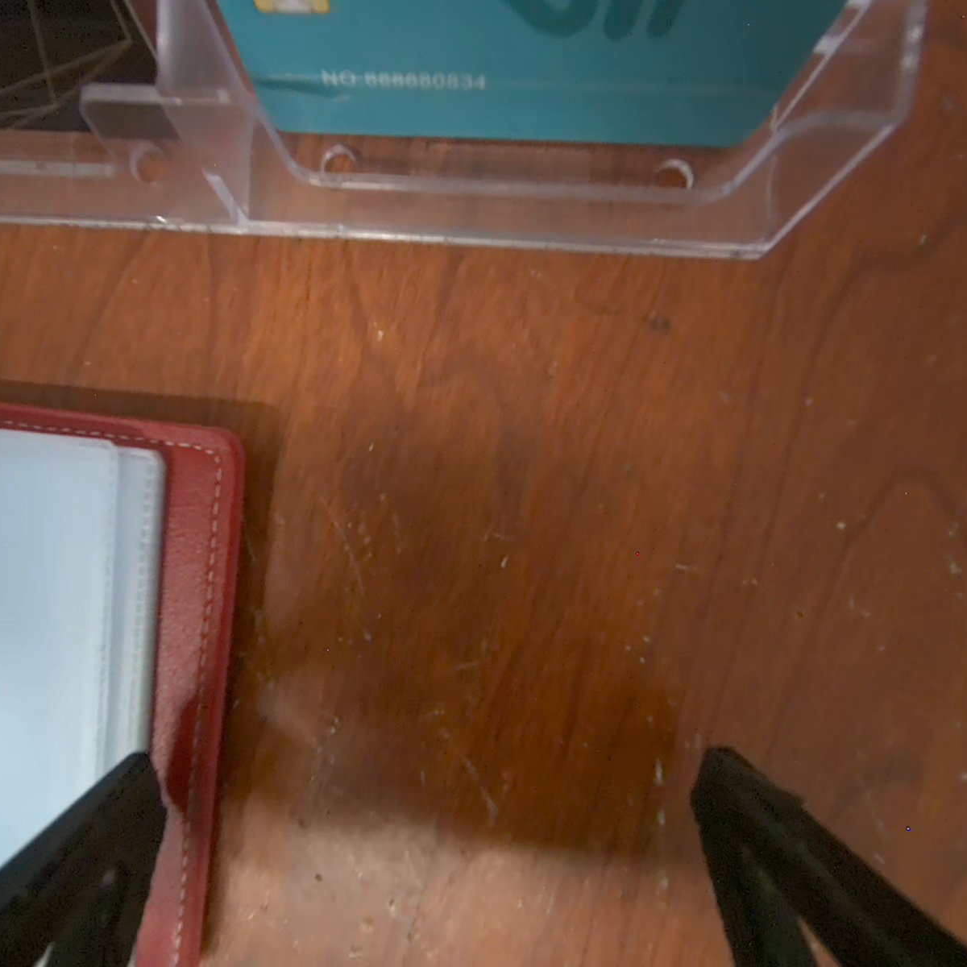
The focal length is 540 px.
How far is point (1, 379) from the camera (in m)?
0.109
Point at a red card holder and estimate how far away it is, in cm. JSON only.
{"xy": [204, 458], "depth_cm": 9.8}
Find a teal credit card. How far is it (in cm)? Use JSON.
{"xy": [617, 72], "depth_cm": 8.2}
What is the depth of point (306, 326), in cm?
10.5
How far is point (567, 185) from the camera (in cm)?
10.0
